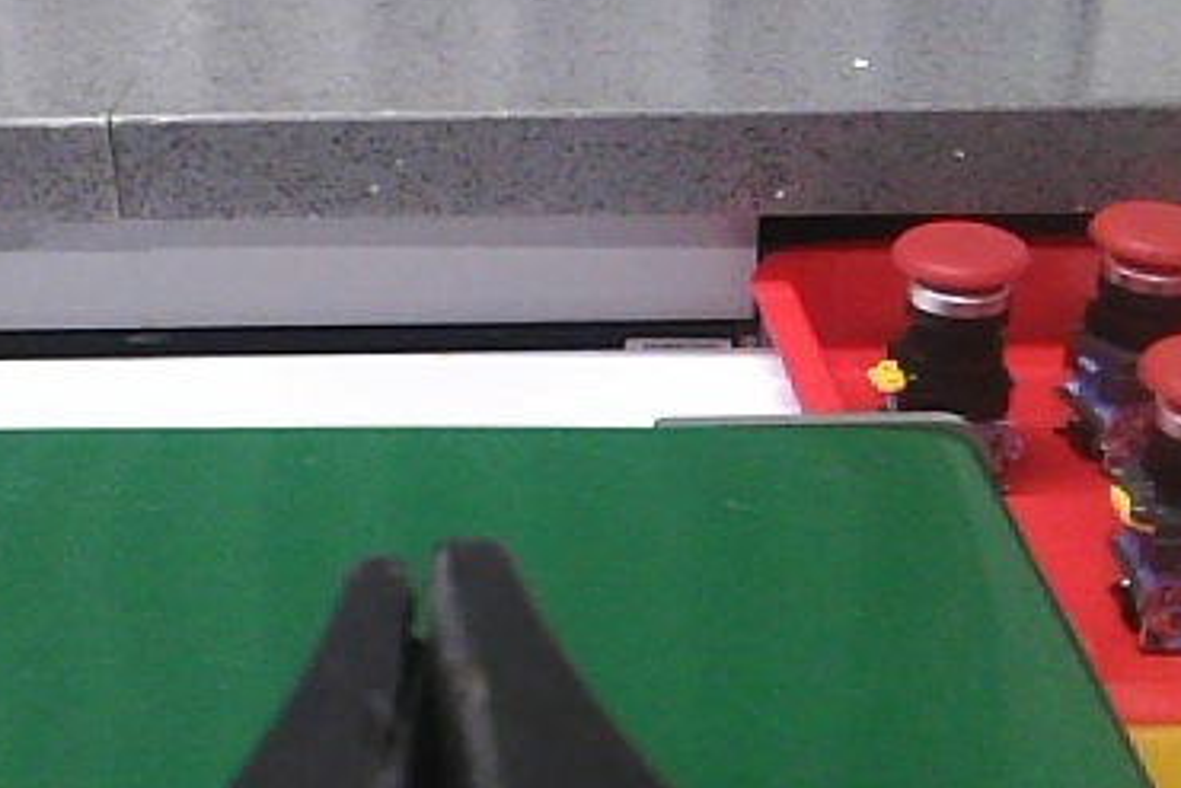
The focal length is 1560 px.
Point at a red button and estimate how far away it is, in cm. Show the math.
Location: (949, 256)
Edge pixels: (892, 256), (1029, 256)
Size in pixels = 1029 − 892 = 137 px
Physical size ≈ 3.7 cm
Depth = focal length × physical size ÷ size in pixels = 1560 × 3.7 ÷ 137 = 42.1 cm
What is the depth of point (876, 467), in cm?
36.1
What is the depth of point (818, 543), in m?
0.335
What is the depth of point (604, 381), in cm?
54.4
